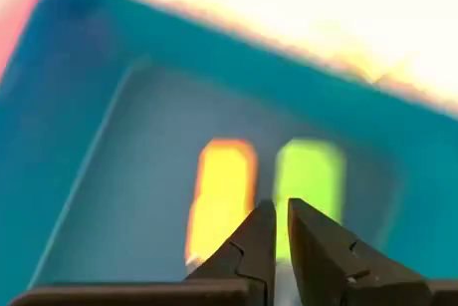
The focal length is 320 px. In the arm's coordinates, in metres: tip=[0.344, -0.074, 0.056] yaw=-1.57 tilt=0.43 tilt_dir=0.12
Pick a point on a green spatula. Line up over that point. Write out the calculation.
Green spatula: at (310, 174)
Where the gripper would land: (273, 198)
Error right in the image ≈ 0.019 m
Error up in the image ≈ 0.013 m
Image right, in the arm's axes = (cos(yaw), sin(yaw)) = (cos(-1.57), sin(-1.57)) = (0.001, -1.000)
Image up, in the arm's axes = (-sin(yaw), cos(yaw)) = (1.000, 0.001)
Move = error right × image right + error up × image up = 0.019 × (0.001, -1.000) + 0.013 × (1.000, 0.001) = (0.013, -0.019) m
New position = tip + move = (0.344, -0.074) + (0.013, -0.019) = (0.357, -0.093) m
Length of the move = √(0.013² + (-0.019)²) = 0.023 m
Lined up to begin with (within 0.02 m)? 0.023 ≥ 0.02, so no
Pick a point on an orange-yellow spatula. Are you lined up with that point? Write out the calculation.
Orange-yellow spatula: at (220, 195)
Where the gripper would land: (273, 198)
Error right in the image ≈ -0.027 m
Error up in the image ≈ 0.002 m
Image right, in the arm's axes = (cos(yaw), sin(yaw)) = (cos(-1.57), sin(-1.57)) = (0.001, -1.000)
Image up, in the arm's axes = (-sin(yaw), cos(yaw)) = (1.000, 0.001)
Move = error right × image right + error up × image up = -0.027 × (0.001, -1.000) + 0.002 × (1.000, 0.001) = (0.002, 0.027) m
New position = tip + move = (0.344, -0.074) + (0.002, 0.027) = (0.346, -0.047) m
Length of the move = √(0.002² + 0.027²) = 0.027 m
Lined up (within 0.02 m)? 0.027 ≥ 0.02, so no
